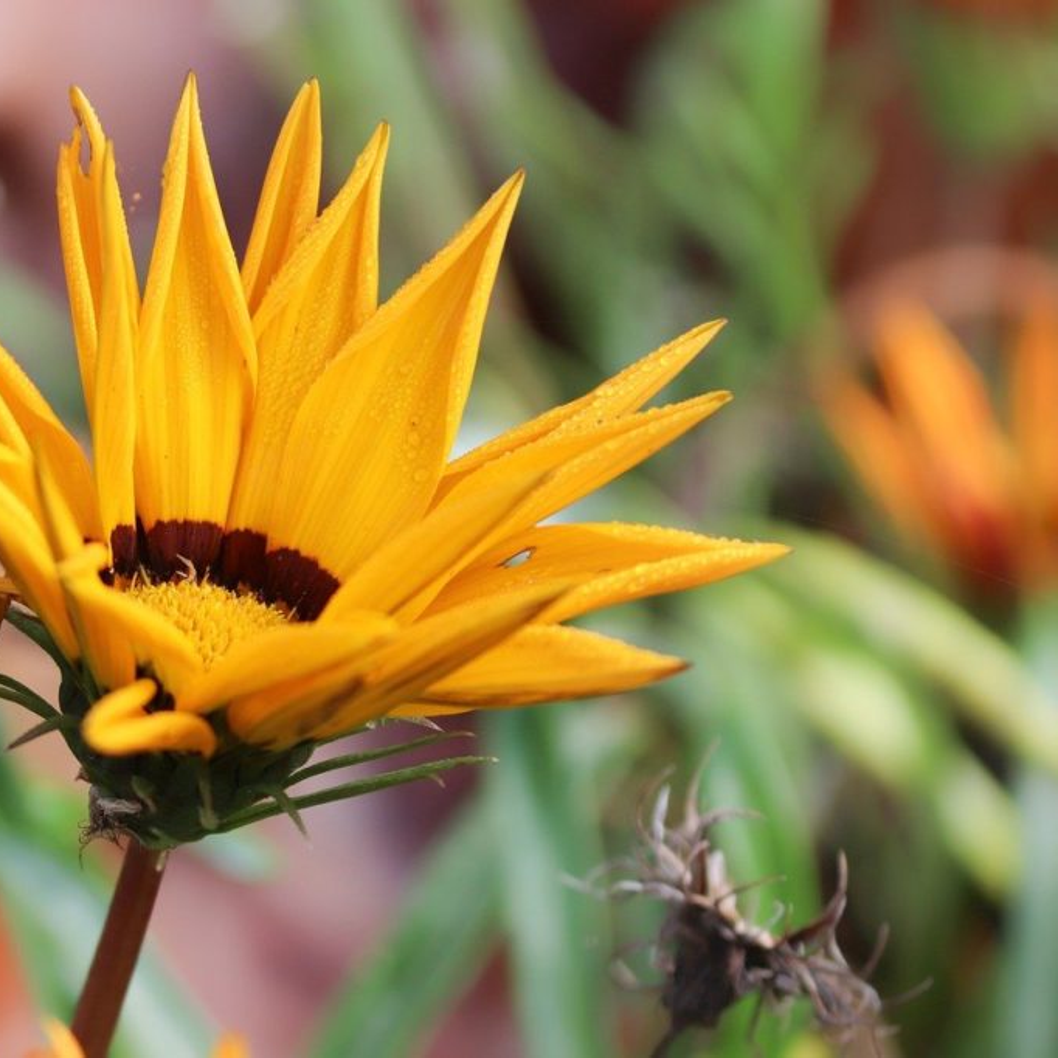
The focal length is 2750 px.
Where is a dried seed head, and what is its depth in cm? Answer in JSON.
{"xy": [734, 942], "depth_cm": 20.9}
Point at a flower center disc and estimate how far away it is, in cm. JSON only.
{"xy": [208, 613], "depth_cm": 20.4}
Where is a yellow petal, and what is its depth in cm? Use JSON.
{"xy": [190, 348], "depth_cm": 20.1}
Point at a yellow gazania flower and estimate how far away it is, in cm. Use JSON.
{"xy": [283, 469], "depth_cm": 20.6}
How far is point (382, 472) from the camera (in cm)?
20.2
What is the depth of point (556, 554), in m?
0.20
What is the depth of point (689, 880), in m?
0.21
